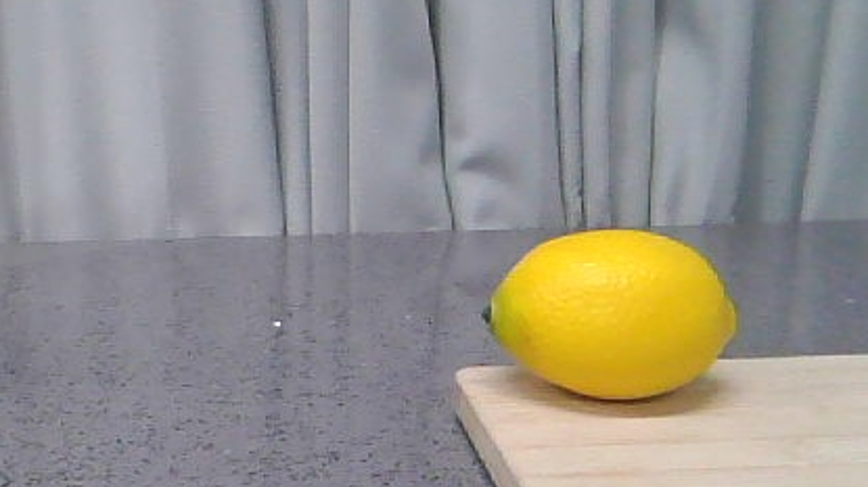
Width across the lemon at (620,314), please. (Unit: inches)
2.5 in, roughly.
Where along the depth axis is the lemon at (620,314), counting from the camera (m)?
It's roughly 0.367 m from the lens.
